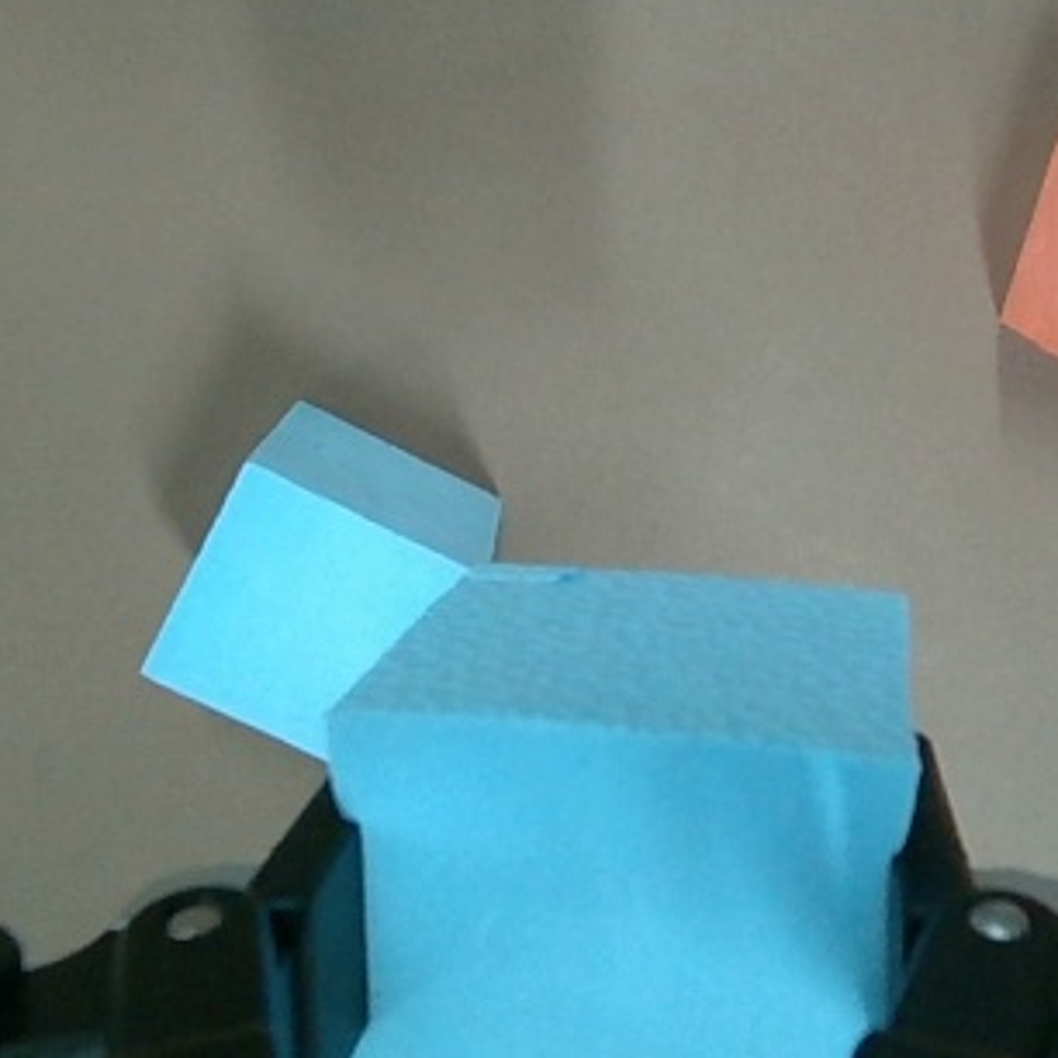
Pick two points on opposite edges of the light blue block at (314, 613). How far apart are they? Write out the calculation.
True size ≈ 7.7 cm
Endpoints: (258, 727), (397, 449)
Apparent size = √((397 − 258)² + (727 − 449)²) = 311 px
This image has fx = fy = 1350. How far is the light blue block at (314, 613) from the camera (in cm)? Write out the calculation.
Depth = focal length × true size ÷ apparent size = 1350 × 7.7 ÷ 311 = 33.4 cm
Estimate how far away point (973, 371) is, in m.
0.377
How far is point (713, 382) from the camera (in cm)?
37.0
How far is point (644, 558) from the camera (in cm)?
37.8
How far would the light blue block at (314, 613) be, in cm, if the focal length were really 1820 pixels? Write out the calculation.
Depth = focal length × true size ÷ apparent size = 1820 × 7.7 ÷ 311 = 45.1 cm
